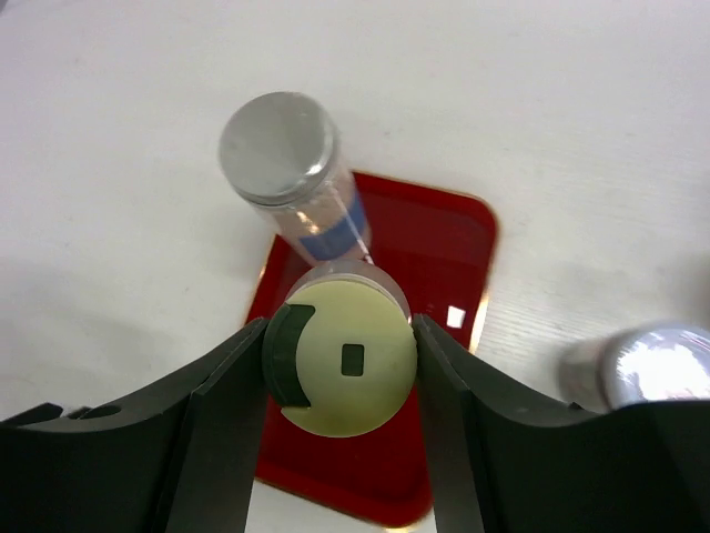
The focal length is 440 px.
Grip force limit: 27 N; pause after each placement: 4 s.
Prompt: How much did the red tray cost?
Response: The photo can't tell me what the tray cost.

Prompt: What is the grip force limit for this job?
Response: The grip force limit is 27 N.

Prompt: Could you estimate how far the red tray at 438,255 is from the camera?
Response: 0.34 m

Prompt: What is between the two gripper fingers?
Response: A container with a yellow-green cap

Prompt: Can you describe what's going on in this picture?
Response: A dark gripper holds a container with a yellow-green lid above a red tray on a pale surface, with silver-topped containers nearby.

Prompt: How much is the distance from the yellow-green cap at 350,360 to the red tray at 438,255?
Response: 0.23 m

